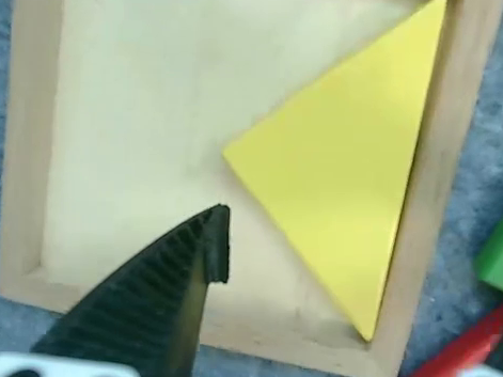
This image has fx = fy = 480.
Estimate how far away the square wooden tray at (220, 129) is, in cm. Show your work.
Actual size ≈ 12.3 cm
Edges: (9, 96), (455, 167)
Apparent size = √((455 - 9)² + (167 - 96)²) = 452 px
Depth = focal length × actual size / apparent size = 480 × 12.3 / 452 = 13.1 cm
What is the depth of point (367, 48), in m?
0.122
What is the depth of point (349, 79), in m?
0.124
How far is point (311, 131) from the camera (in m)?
0.127
